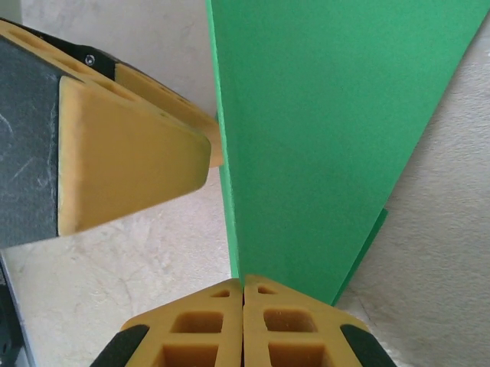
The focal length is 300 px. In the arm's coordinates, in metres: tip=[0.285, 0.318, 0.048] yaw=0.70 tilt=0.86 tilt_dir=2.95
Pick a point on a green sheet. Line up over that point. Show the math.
Green sheet: pixel (331, 86)
Where the gripper would land: (274, 282)
Gap right in the picture ≈ 0.022 m
Gap up in the picture ≈ 0.072 m
Picture right, in the arm's axes = (cos(yaw), sin(yaw)) = (cos(0.70), sin(0.70)) = (0.765, 0.644)
Picture up, in the arm's axes = (-sin(yaw), cos(yaw)) = (-0.644, 0.765)
Move = gap right × picture right + gap up × picture up = 0.022 × (0.765, 0.644) + 0.072 × (-0.644, 0.765) = (-0.030, 0.069) m
Goal = tip + move = (0.285, 0.318) + (-0.030, 0.069) = (0.255, 0.387) m
Distance to move = √((-0.030)² + 0.069²) = 0.075 m
Lined up before moving (within 0.02 m)? 0.075 ≥ 0.02, so no
